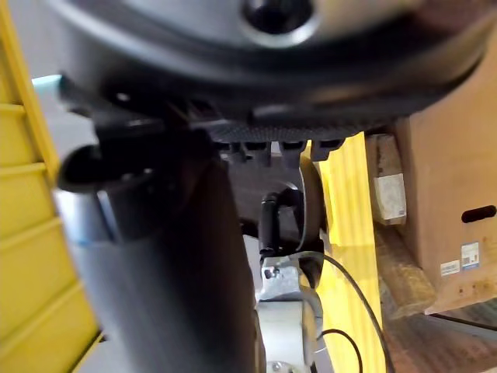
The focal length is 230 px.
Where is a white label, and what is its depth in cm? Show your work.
Location: (389, 186)
Edge pixels: (388, 175), (393, 218)
Size in the image = √((393 - 388)² + (218 - 175)²) = 43 px
Real size ≈ 8.9 cm
Depth = focal length × real size / size in the image = 230 × 8.9 / 43 = 47.6 cm
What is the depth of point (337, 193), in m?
0.245
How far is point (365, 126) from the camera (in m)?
0.072
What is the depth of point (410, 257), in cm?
49.5
